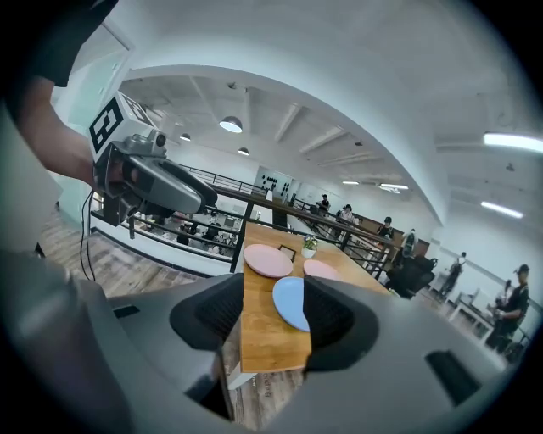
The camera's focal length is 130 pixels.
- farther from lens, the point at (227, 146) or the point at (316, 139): point at (227, 146)
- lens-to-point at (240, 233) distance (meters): 1.23
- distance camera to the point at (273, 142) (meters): 5.51
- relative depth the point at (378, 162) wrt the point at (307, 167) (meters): -2.58
